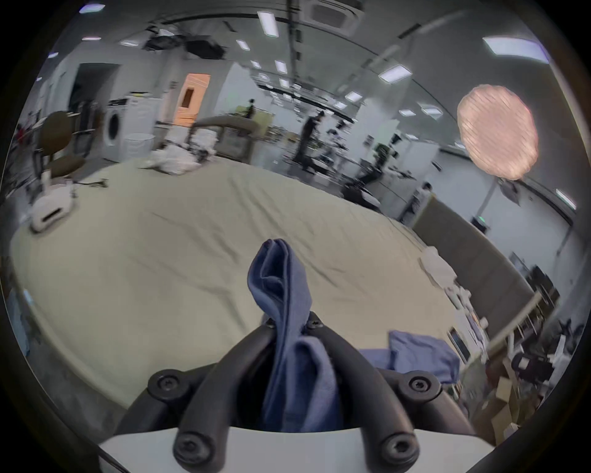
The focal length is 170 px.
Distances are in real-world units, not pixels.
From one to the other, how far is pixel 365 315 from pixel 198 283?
1.170 feet

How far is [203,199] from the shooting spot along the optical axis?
518mm

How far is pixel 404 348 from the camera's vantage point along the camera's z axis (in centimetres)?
29.3

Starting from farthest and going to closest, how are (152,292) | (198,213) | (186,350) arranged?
1. (198,213)
2. (152,292)
3. (186,350)

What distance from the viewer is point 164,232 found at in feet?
1.095

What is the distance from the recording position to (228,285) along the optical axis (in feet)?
0.987

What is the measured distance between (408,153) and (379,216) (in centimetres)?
289.0

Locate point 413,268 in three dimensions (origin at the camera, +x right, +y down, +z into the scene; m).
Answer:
(0.534, 0.144, 0.669)

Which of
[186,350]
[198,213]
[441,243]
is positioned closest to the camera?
[186,350]

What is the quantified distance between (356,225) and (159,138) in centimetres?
528.8

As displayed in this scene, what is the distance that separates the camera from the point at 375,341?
0.983 ft

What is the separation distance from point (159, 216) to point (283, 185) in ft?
2.177

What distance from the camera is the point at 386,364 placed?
0.250 meters

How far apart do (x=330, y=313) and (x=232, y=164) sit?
100.9 cm

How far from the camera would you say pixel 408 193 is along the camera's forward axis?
2.689m

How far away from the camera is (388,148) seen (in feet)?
7.594

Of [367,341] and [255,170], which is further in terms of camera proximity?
[255,170]

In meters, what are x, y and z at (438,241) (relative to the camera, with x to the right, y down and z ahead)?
(1.039, 0.037, 1.000)

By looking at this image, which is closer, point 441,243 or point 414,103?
point 441,243

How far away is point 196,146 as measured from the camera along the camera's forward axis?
729mm

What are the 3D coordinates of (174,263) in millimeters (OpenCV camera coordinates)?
(-236, 53, 285)

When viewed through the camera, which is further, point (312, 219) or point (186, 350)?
point (312, 219)

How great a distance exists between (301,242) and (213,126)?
5.253 ft
